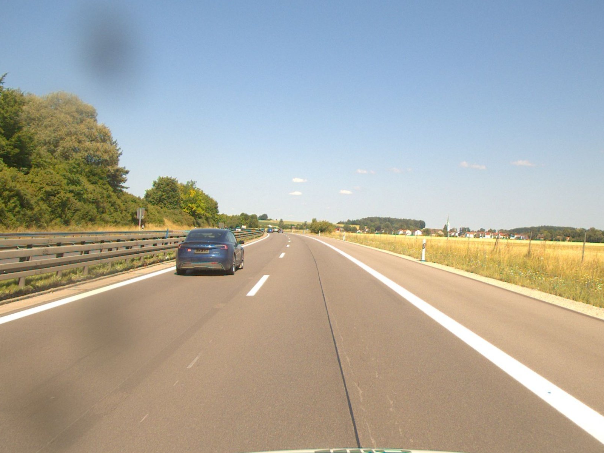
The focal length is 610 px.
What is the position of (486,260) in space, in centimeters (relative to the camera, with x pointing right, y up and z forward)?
(820, -146, 2681)

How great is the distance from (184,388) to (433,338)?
3926 millimetres

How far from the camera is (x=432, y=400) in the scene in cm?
546

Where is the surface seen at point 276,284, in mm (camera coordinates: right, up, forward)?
(-699, -1504, 16787)

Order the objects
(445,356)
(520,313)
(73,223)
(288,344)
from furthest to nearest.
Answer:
(73,223) > (520,313) > (288,344) > (445,356)

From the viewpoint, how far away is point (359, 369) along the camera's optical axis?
658 centimetres

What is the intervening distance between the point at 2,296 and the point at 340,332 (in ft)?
24.6

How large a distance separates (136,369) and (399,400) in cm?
291

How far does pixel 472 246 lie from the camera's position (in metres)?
34.2

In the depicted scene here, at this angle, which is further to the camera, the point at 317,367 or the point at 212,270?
the point at 212,270

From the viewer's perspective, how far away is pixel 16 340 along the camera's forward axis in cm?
831

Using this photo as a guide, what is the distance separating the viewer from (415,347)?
7.82 m

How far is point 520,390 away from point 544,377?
27.2 inches

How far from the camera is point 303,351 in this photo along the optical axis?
7.66m

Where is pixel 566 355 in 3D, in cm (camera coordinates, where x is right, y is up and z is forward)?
(328, -153, 741)

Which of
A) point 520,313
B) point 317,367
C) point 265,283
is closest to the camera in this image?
point 317,367

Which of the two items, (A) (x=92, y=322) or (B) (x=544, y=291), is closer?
(A) (x=92, y=322)

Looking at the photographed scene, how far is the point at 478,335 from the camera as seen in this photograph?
28.9 feet

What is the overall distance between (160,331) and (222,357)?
7.13 ft

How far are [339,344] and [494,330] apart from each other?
2675 millimetres

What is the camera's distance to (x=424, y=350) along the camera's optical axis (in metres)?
7.70

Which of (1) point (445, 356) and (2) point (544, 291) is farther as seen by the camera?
(2) point (544, 291)

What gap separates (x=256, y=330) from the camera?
9.16 meters
